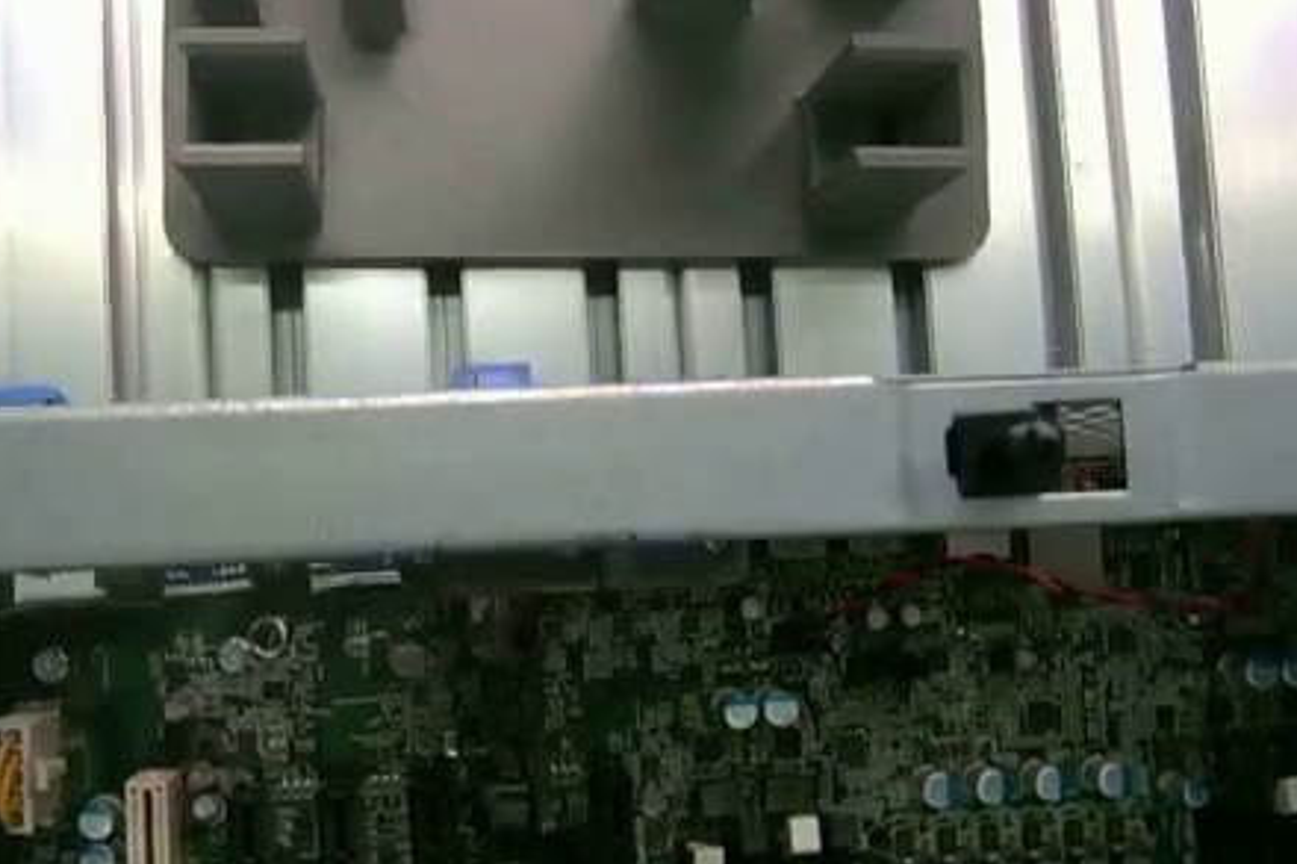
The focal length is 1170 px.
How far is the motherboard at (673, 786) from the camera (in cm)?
26.3
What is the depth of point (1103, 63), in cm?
30.4
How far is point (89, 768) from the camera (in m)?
0.262
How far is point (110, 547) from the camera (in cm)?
11.8
